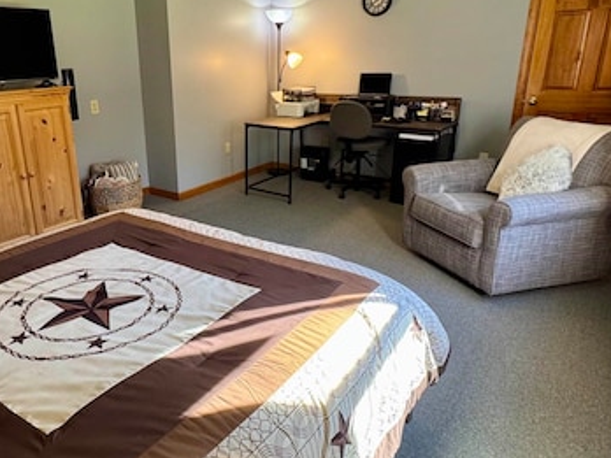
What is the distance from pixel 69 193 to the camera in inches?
126

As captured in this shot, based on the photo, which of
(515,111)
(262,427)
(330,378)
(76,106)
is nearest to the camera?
(262,427)

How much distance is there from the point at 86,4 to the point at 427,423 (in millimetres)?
3750

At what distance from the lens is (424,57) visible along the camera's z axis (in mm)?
4344

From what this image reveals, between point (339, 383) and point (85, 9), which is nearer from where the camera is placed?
point (339, 383)

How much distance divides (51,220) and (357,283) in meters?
2.58

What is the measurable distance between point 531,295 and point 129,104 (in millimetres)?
3449

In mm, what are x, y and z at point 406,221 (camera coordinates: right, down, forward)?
(648, -67, 3358)

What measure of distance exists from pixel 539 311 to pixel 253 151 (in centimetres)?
330

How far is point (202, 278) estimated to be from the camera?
161cm

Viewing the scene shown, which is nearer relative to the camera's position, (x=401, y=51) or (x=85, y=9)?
(x=85, y=9)

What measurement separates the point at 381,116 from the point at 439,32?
2.89 ft

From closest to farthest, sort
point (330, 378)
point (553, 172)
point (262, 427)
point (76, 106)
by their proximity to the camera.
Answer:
1. point (262, 427)
2. point (330, 378)
3. point (553, 172)
4. point (76, 106)

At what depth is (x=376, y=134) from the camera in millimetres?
4477

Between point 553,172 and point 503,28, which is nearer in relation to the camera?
point 553,172

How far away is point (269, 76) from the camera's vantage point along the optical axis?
5120 mm

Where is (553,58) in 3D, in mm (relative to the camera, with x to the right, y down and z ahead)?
(1858, -1358, 3897)

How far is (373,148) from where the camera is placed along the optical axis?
16.0ft

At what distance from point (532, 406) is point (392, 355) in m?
0.91

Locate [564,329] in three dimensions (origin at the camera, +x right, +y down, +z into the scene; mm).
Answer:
(1225, 477, 2618)

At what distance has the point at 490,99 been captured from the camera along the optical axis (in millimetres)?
4184

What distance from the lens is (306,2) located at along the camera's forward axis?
4.67m

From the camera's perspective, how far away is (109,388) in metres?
1.06
